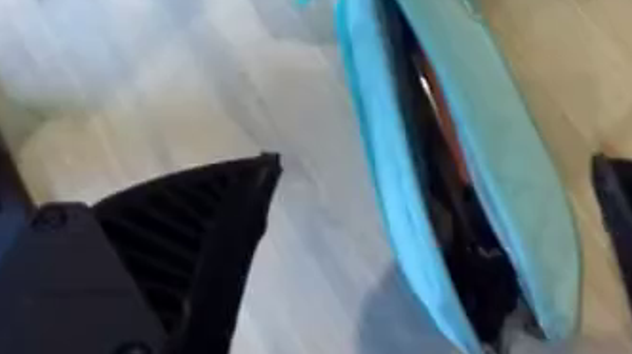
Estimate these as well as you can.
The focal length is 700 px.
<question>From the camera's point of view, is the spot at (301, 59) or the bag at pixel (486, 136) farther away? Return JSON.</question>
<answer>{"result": "spot at (301, 59)"}</answer>
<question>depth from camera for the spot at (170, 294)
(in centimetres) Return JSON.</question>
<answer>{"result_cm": 13.5}</answer>
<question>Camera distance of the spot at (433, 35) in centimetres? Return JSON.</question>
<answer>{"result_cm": 29.7}</answer>
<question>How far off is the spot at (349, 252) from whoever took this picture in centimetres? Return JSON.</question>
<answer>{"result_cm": 39.4}</answer>
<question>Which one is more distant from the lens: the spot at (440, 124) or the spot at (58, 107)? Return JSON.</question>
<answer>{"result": "spot at (58, 107)"}</answer>
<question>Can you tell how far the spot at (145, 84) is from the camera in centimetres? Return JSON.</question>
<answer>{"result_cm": 45.2}</answer>
